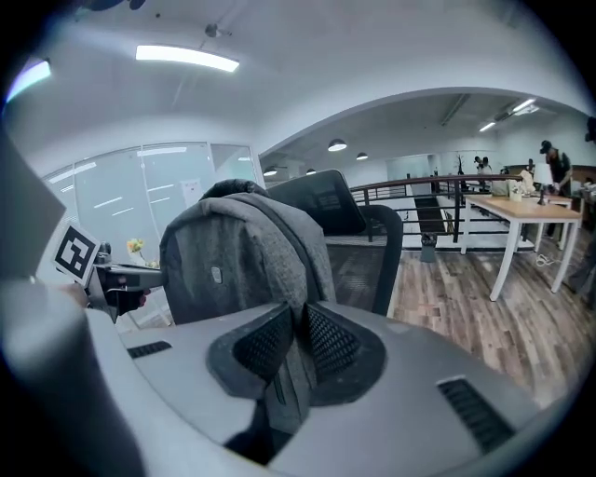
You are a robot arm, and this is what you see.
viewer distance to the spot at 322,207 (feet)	1
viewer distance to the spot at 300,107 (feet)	7
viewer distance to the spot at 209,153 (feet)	7
